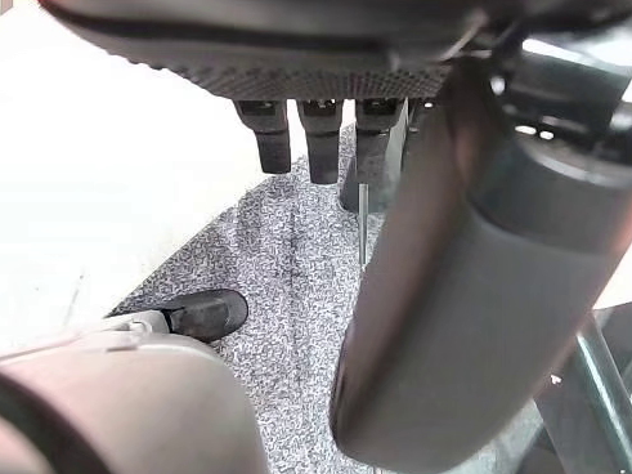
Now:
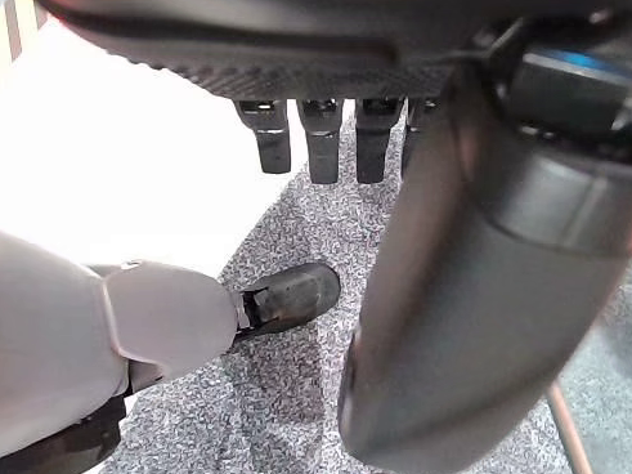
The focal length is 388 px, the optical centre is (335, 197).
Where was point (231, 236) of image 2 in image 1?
[157, 253]
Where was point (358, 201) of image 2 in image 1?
[278, 243]
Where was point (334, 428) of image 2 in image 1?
hidden
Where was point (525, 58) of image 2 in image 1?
on the gripper
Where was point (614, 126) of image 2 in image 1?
on the gripper
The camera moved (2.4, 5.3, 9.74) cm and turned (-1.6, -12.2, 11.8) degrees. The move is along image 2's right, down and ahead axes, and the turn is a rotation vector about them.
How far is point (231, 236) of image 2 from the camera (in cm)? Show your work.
Match in image 1: (157, 253)
Lens distortion: small
With the camera's turn undone = (157, 253) rotated by (1.6, 12.2, -11.8) degrees = (262, 263)
Disparity in x = 262 - 231 = 31 px
Pixels from centre = 262 - 335 = -73 px
Depth = (focal length × move right - pixels from centre × move ahead) / disparity = (388 × 2.4 - (-73) × 9.74) / 31 = (931.2 - (-711.02)) / 31 = 1642.22 / 31 = 53.0 cm
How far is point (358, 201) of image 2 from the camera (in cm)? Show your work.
Match in image 1: (278, 243)
Lens distortion: small
With the camera's turn undone = (278, 243) rotated by (1.6, 12.2, -11.8) degrees = (370, 234)
Disparity in y = 234 - 201 = 33 px
Pixels from centre = 234 - 197 = 37 px
Depth = (focal length × move down - pixels from centre × move ahead) / disparity = (388 × 5.3 - 37 × 9.74) / 33 = (2056.4 - 360.38) / 33 = 1696.02 / 33 = 51.4 cm
